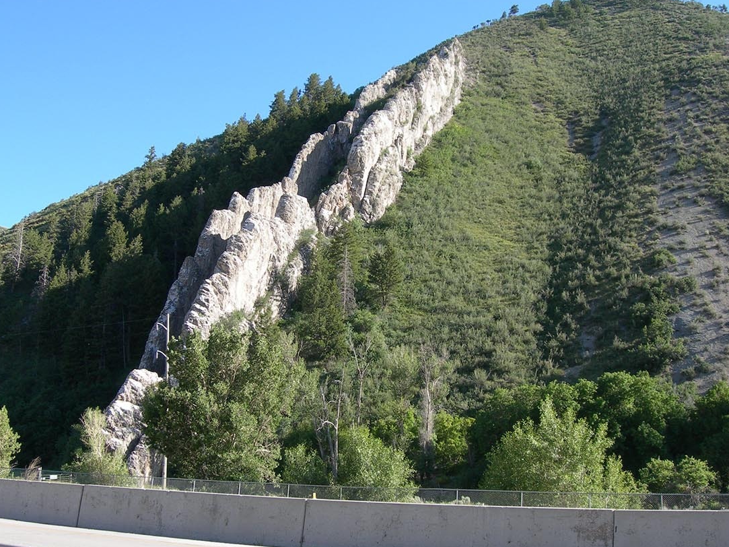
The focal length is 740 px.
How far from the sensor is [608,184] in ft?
249

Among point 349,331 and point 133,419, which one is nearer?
point 133,419

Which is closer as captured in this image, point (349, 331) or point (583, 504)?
point (583, 504)

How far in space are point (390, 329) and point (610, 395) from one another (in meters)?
19.2

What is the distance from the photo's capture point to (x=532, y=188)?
3067 inches

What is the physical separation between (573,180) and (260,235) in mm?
36740

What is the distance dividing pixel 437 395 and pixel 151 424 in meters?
20.8

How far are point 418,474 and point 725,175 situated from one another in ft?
155

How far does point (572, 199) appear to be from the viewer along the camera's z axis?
7447 centimetres

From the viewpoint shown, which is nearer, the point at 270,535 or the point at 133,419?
the point at 270,535

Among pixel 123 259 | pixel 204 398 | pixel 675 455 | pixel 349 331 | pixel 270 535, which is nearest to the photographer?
pixel 270 535

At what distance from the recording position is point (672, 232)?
210 ft

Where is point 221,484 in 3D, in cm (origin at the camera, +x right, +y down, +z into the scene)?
(-396, 583, 2025)

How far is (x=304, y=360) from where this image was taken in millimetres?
54234

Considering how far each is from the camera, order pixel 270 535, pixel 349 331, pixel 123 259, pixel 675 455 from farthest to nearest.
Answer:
pixel 123 259, pixel 349 331, pixel 675 455, pixel 270 535

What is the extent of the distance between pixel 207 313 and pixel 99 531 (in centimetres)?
3470

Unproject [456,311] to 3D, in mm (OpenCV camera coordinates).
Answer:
(7181, 2981, 58427)

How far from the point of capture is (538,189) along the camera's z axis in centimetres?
7774

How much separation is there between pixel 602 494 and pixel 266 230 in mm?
45545

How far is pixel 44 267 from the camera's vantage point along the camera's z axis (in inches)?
2889

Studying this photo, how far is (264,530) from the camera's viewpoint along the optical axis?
15753 mm

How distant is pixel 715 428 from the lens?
38935 millimetres

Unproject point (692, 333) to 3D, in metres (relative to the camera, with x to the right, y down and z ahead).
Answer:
(21.54, 3.98, 49.93)
